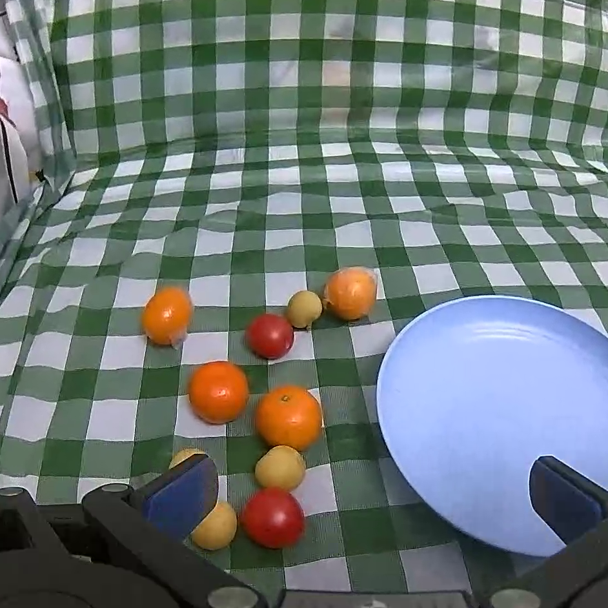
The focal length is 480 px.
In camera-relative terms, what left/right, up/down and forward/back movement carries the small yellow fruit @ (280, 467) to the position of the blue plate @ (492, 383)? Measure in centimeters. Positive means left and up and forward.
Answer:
[-13.2, 4.0, 7.5]
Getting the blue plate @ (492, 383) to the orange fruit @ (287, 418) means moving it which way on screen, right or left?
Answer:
left
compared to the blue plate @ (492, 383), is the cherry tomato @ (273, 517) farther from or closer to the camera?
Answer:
closer
